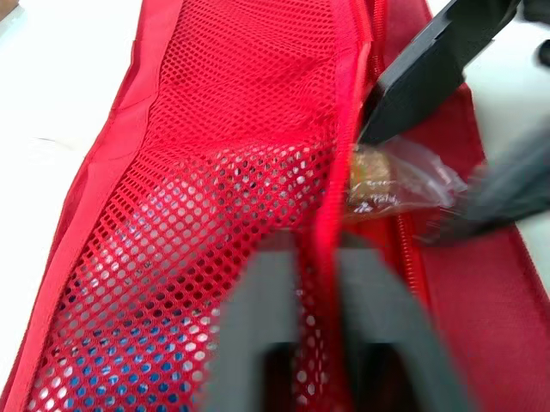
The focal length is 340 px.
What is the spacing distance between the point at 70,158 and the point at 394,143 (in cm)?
16.9

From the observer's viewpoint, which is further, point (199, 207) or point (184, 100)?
point (184, 100)

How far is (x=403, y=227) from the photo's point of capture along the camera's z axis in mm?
117

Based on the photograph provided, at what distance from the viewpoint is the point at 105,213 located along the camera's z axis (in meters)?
0.124

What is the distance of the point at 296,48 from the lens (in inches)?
5.75

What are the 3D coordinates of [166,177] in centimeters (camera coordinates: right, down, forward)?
(-3.9, -1.1, 12.0)

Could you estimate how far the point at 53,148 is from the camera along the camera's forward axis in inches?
7.62

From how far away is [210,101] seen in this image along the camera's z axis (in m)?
0.147

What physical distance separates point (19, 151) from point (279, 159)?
0.594 ft

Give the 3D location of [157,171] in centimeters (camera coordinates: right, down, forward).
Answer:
(-4.4, -1.3, 12.5)

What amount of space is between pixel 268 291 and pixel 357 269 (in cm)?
1.9

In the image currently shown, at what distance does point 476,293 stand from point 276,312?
0.083 m

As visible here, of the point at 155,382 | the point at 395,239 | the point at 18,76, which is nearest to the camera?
the point at 155,382

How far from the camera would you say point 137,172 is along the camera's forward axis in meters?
0.131

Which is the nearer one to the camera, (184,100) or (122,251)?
(122,251)

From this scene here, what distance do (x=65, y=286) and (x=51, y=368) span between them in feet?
0.081

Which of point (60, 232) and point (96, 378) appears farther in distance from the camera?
point (60, 232)

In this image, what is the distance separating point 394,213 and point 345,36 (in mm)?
76

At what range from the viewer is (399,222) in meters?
0.118

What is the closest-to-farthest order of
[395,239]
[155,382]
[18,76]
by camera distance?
[155,382], [395,239], [18,76]

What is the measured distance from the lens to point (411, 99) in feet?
0.404

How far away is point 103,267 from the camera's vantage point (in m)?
0.108

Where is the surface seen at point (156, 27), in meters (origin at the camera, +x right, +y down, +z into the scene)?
(-0.072, -0.109, 0.203)
